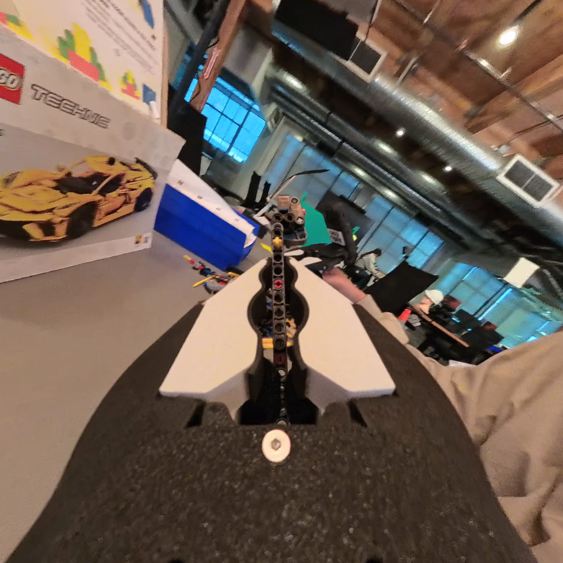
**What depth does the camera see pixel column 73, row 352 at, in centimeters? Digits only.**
20.1

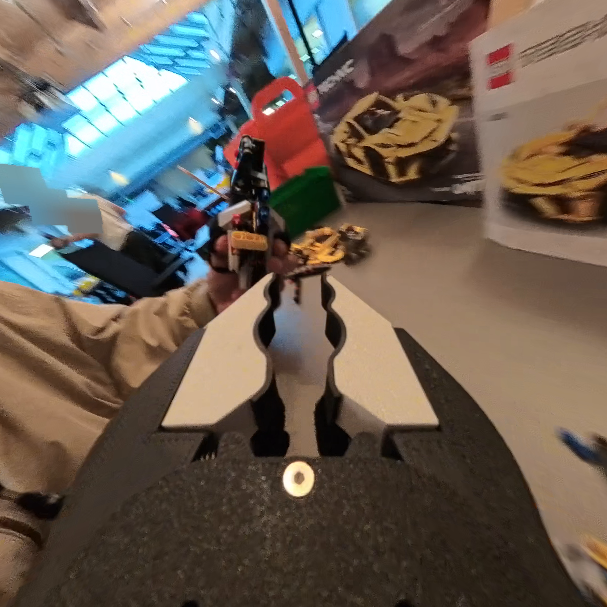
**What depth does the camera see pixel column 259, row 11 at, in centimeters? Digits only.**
450.4

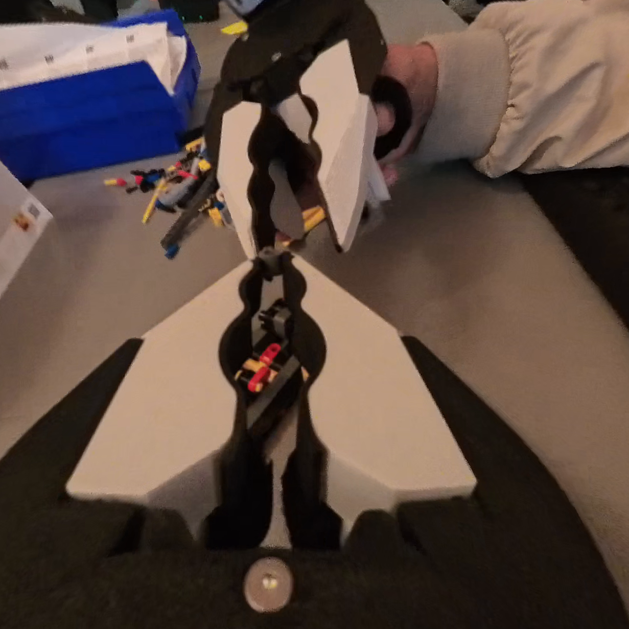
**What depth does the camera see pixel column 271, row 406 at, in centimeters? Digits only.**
22.3

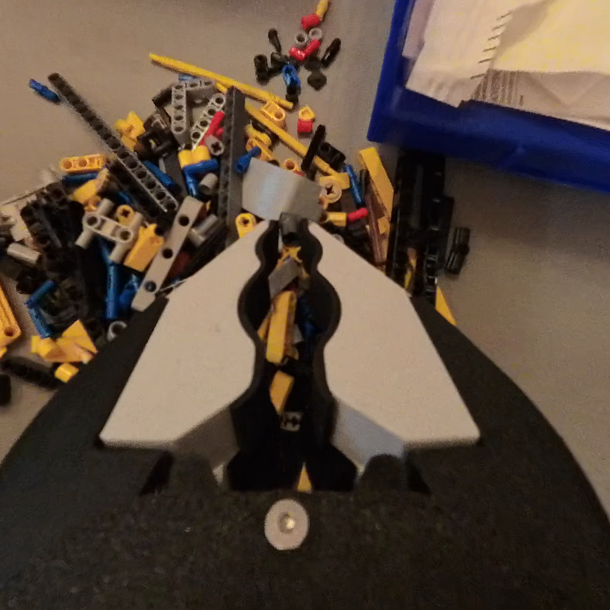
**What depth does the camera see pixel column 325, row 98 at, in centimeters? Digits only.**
20.2

